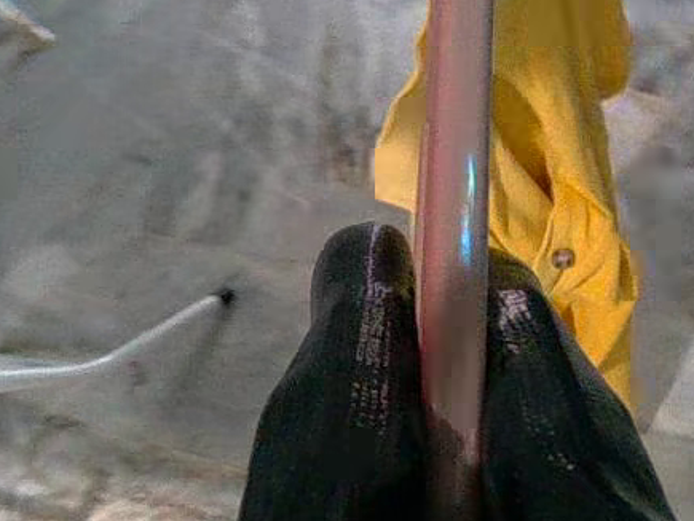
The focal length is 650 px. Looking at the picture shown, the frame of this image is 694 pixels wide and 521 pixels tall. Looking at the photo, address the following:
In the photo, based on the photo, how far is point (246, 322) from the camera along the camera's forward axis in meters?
0.95

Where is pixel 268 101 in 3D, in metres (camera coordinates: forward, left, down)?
(1.229, 0.151, -0.308)

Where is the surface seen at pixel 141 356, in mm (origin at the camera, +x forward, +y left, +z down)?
(970, 304, 141)

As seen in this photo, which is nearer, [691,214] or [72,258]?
[691,214]

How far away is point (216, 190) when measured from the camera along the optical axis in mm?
1126

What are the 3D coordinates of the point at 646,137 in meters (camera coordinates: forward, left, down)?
(0.973, -0.470, -0.192)

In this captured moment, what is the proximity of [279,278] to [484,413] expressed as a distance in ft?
3.05

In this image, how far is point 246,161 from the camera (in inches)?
45.13

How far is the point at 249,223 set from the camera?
1.06m

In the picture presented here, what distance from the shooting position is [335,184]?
106.5cm

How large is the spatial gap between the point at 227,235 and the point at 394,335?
101.3 centimetres

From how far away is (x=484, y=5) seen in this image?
0.07 m

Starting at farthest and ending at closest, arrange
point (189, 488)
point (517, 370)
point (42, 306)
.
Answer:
point (42, 306), point (189, 488), point (517, 370)

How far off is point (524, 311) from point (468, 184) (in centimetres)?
1.5

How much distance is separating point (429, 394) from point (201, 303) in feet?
2.97

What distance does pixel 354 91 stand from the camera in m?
1.19

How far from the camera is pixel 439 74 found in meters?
0.07

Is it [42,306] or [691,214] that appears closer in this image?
[691,214]

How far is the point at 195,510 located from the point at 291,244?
40.0cm

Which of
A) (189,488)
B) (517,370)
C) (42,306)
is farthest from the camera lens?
(42,306)

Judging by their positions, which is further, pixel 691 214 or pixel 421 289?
pixel 691 214

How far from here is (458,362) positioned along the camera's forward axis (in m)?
0.07

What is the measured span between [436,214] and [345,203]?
3.189 ft
